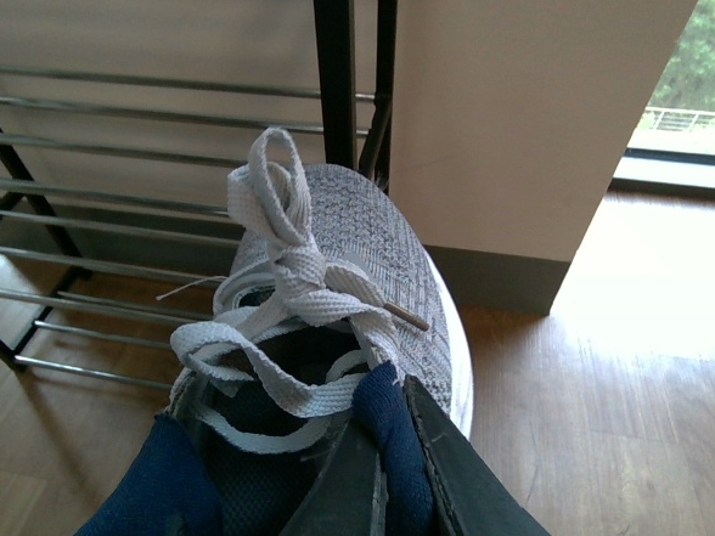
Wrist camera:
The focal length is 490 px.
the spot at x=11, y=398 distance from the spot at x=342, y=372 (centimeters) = 78.8
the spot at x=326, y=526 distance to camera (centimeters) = 6.0
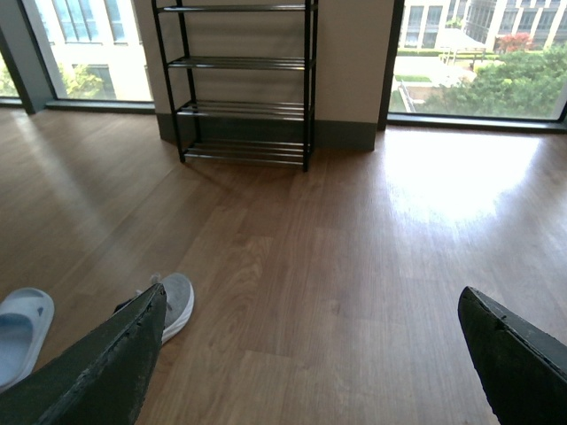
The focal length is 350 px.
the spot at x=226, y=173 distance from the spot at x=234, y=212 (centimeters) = 26.9
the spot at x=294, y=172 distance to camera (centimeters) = 126.8
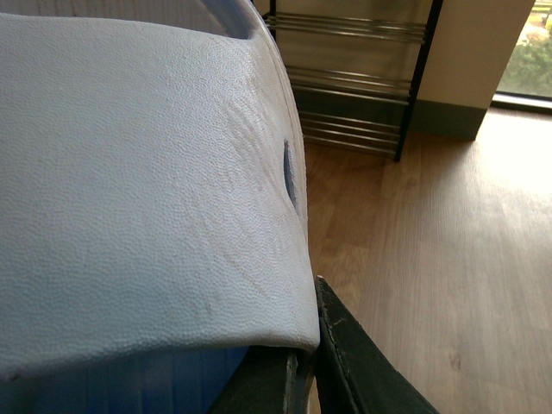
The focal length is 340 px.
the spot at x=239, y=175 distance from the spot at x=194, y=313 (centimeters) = 2.7
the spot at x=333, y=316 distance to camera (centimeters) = 7.4
